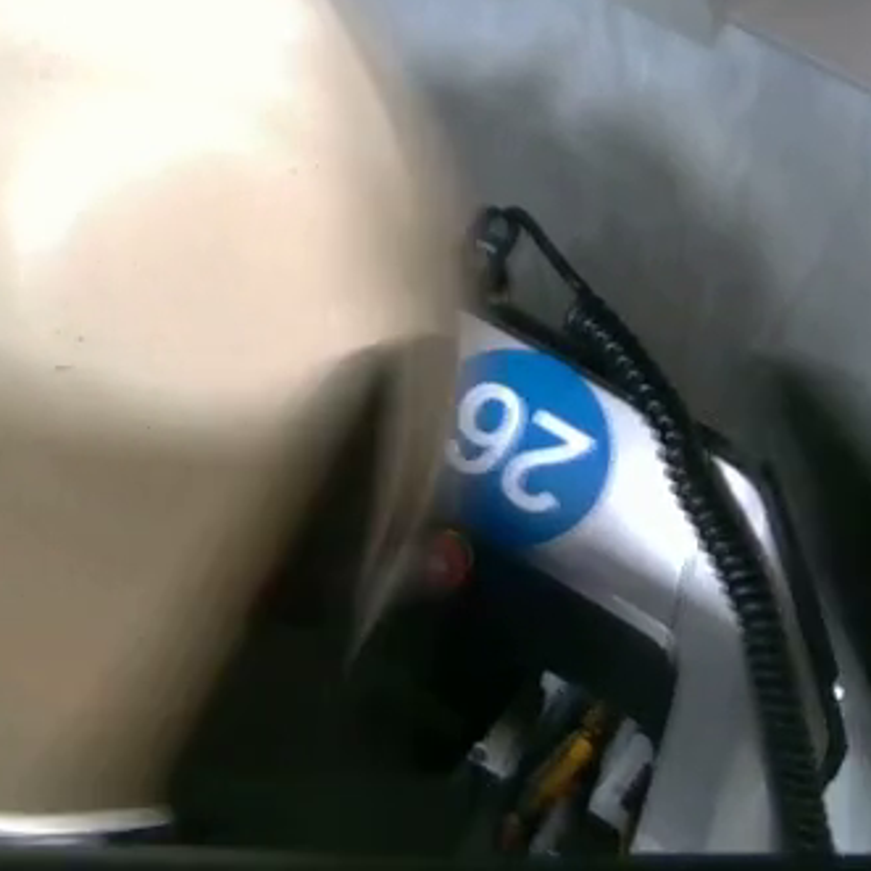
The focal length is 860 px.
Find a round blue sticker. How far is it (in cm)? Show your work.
Pixel: (532, 432)
Edges: (528, 351), (528, 546)
Span in the image = 546 - 351 = 195 px
Actual span ≈ 10.5 cm
Depth = focal length · actual span / span in the image = 860 · 10.5 / 195 = 46.3 cm
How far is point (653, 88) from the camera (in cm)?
61.8
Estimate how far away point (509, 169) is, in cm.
65.8
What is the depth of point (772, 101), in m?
0.598
